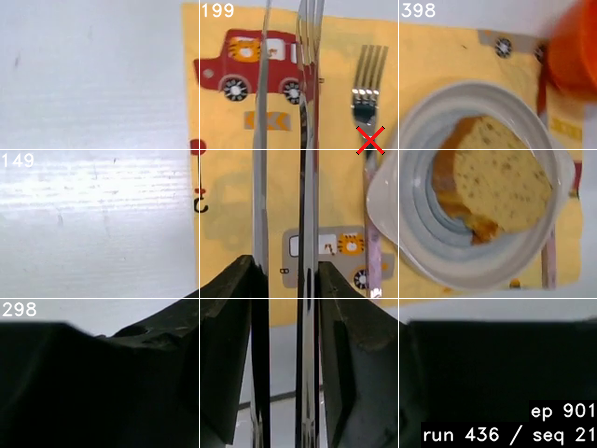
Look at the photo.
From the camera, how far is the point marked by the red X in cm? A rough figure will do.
approximately 32 centimeters
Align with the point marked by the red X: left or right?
right
